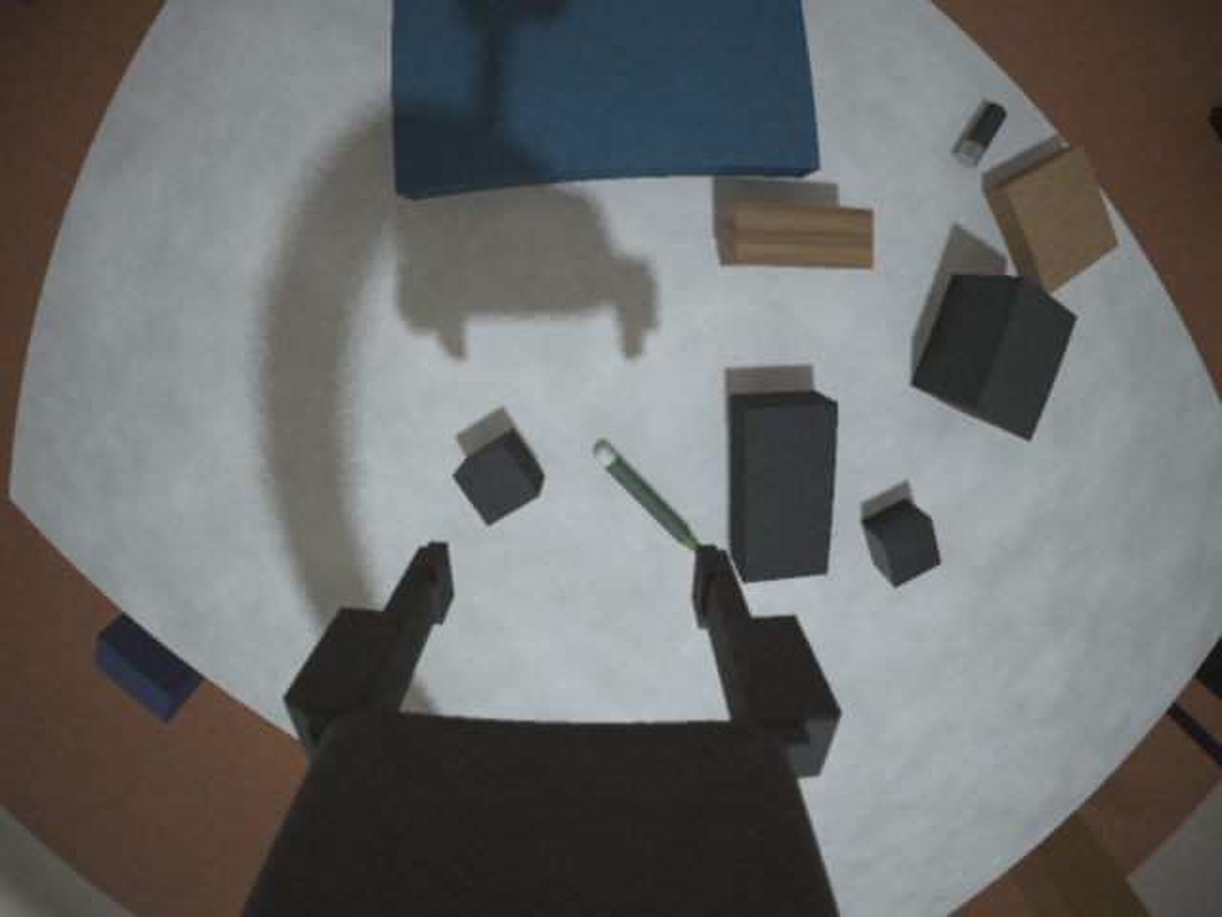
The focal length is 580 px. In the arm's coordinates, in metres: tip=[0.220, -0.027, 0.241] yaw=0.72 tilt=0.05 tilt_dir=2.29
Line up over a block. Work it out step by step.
Block: at (797, 235)
Spot straight below the gripper: (585, 446)
Error right in the image: about 0.103 m
Error up in the image: about 0.119 m
Image right, in the arm's axes = (cos(yaw), sin(yaw)) = (cos(0.72), sin(0.72)) = (0.752, 0.659)
Image up, in the arm's axes = (-sin(yaw), cos(yaw)) = (-0.659, 0.752)
Move = error right * image right + error up * image up = 0.103 * (0.752, 0.659) + 0.119 * (-0.659, 0.752) = (-0.001, 0.157) m
Goal = tip + move = (0.220, -0.027) + (-0.001, 0.157) = (0.219, 0.130) m
Length of the move = sqrt((-0.001)^2 + 0.157^2) = 0.157 m
Lined up to begin with (within 0.02 m)? 0.157 >= 0.02, so no
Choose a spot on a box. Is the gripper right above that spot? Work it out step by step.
Box: at (781, 484)
Spot straight below the gripper: (585, 446)
Error right in the image: about 0.105 m
Error up in the image: about -0.009 m
Image right, in the arm's axes = (cos(yaw), sin(yaw)) = (cos(0.72), sin(0.72)) = (0.752, 0.659)
Image up, in the arm's axes = (-sin(yaw), cos(yaw)) = (-0.659, 0.752)
Move = error right * image right + error up * image up = 0.105 * (0.752, 0.659) + (-0.009) * (-0.659, 0.752) = (0.085, 0.062) m
Goal = tip + move = (0.220, -0.027) + (0.085, 0.062) = (0.305, 0.035) m
Length of the move = sqrt(0.085^2 + 0.062^2) = 0.105 m
Lined up (within 0.02 m)? 0.105 >= 0.02, so no
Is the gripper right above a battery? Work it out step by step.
Battery: at (982, 136)
Spot straight below the gripper: (585, 446)
Error right in the image: about 0.236 m
Error up in the image: about 0.200 m
Image right, in the arm's axes = (cos(yaw), sin(yaw)) = (cos(0.72), sin(0.72)) = (0.752, 0.659)
Image up, in the arm's axes = (-sin(yaw), cos(yaw)) = (-0.659, 0.752)
Move = error right * image right + error up * image up = 0.236 * (0.752, 0.659) + 0.200 * (-0.659, 0.752) = (0.046, 0.306) m
Goal = tip + move = (0.220, -0.027) + (0.046, 0.306) = (0.266, 0.279) m
Length of the move = sqrt(0.046^2 + 0.306^2) = 0.309 m
Lined up (within 0.02 m)? 0.309 >= 0.02, so no
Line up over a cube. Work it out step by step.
Cube: at (501, 478)
Spot straight below the gripper: (585, 446)
Error right in the image: about -0.043 m
Error up in the image: about -0.008 m
Image right, in the arm's axes = (cos(yaw), sin(yaw)) = (cos(0.72), sin(0.72)) = (0.752, 0.659)
Image up, in the arm's axes = (-sin(yaw), cos(yaw)) = (-0.659, 0.752)
Move = error right * image right + error up * image up = -0.043 * (0.752, 0.659) + (-0.008) * (-0.659, 0.752) = (-0.027, -0.034) m
Goal = tip + move = (0.220, -0.027) + (-0.027, -0.034) = (0.193, -0.061) m
Length of the move = sqrt((-0.027)^2 + (-0.034)^2) = 0.043 m
Lined up to begin with (within 0.02 m)? 0.043 >= 0.02, so no
